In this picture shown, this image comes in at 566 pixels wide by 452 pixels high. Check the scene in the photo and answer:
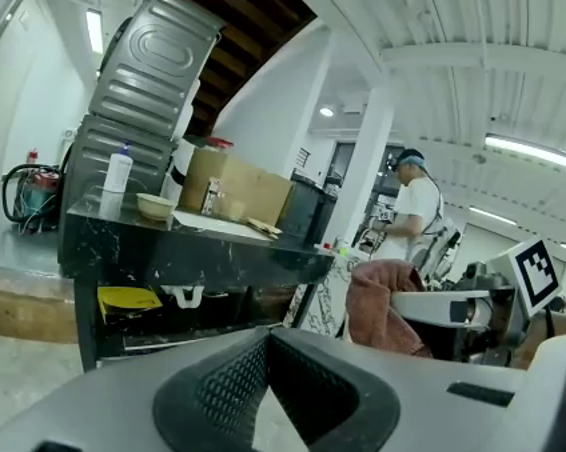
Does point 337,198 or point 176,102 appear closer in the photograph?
point 176,102

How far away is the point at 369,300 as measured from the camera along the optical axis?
19.3 cm

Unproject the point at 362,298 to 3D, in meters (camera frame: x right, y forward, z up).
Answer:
(0.084, 0.198, -0.075)

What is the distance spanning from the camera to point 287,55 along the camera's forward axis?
5.925 ft

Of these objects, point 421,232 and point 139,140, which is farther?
point 421,232

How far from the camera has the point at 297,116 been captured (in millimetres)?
1554

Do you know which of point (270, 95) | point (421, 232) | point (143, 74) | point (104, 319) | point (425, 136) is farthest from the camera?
point (425, 136)

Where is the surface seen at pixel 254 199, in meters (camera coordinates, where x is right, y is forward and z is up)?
(-0.172, 1.205, 0.163)

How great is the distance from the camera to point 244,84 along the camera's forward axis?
2075 millimetres

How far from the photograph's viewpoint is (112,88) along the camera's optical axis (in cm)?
69.2

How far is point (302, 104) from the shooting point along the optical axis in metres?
1.54

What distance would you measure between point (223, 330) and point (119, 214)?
71.9cm

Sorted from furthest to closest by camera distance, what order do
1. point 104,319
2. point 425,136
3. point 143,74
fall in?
point 425,136 > point 143,74 > point 104,319

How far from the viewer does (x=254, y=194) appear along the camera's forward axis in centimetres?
119.2

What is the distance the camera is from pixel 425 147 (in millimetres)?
3070

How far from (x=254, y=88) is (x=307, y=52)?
78.0 cm

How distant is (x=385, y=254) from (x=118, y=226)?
1.43 m

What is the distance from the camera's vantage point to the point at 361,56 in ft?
5.30

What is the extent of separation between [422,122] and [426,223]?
2416 millimetres

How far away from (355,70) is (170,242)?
2.72m

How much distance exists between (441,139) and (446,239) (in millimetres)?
2685

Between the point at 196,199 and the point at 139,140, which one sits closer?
the point at 139,140

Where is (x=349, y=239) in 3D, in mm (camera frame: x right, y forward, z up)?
(698, 2089, -138)
